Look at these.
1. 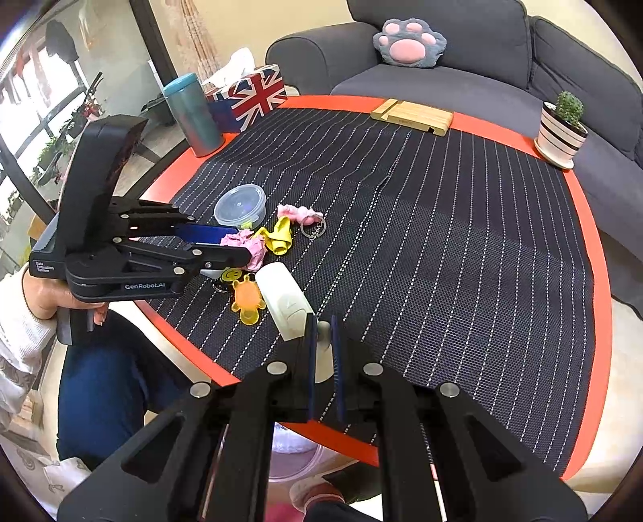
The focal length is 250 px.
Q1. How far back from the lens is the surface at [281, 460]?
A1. About 16.5 inches

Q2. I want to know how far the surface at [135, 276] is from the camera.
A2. About 4.6 inches

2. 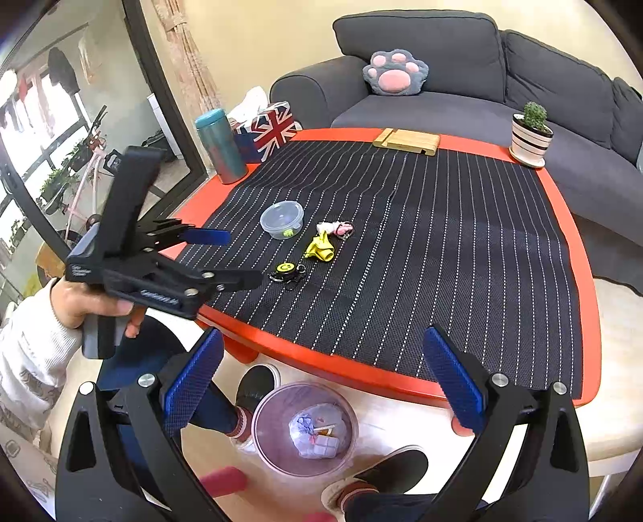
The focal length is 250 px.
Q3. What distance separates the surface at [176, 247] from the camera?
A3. About 15.1 inches

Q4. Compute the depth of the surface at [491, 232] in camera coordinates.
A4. About 10.5 inches

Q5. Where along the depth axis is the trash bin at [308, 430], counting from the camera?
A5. About 20.6 inches

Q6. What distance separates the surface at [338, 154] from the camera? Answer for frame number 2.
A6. About 18.2 inches

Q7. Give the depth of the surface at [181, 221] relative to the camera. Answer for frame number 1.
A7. About 7.6 inches

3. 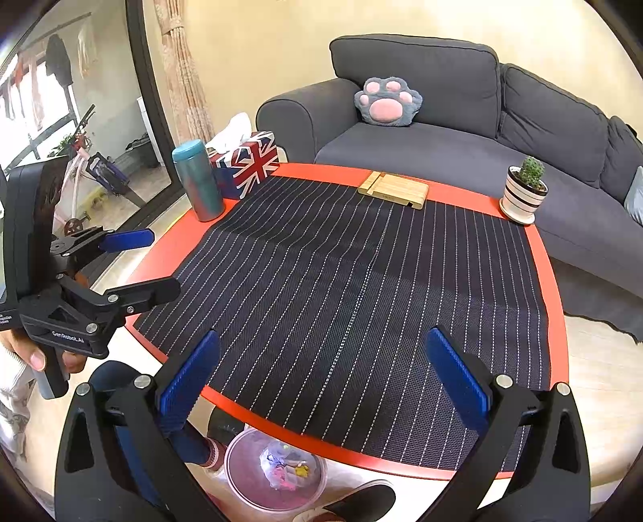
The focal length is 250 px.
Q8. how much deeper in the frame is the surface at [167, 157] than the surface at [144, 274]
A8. About 37.3 inches

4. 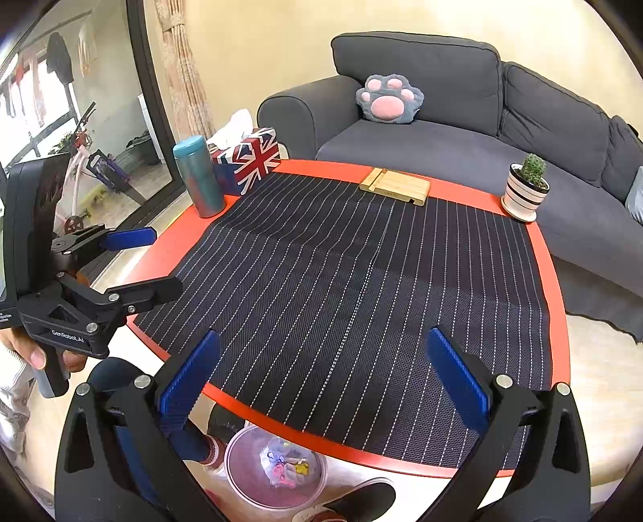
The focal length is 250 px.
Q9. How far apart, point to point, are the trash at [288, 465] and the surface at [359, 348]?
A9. About 19.6 inches

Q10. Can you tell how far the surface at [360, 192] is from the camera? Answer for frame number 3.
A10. About 18.4 inches

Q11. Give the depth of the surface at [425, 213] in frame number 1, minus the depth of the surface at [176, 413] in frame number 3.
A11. 6.8 inches

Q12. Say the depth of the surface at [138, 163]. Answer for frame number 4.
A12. About 82.2 inches

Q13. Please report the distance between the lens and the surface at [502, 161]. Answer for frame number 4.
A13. About 25.2 inches

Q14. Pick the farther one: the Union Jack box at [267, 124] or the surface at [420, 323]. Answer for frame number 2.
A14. The Union Jack box at [267, 124]

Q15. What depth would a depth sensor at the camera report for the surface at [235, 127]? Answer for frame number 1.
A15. About 16.1 inches

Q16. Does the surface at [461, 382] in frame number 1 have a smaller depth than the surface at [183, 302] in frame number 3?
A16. Yes

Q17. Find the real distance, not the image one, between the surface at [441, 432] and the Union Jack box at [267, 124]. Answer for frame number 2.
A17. About 34.2 inches

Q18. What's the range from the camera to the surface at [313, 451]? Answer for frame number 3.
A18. About 7.3 inches

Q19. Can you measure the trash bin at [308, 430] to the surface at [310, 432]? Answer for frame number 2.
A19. About 0.3 inches

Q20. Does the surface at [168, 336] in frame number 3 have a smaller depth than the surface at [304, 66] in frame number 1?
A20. Yes

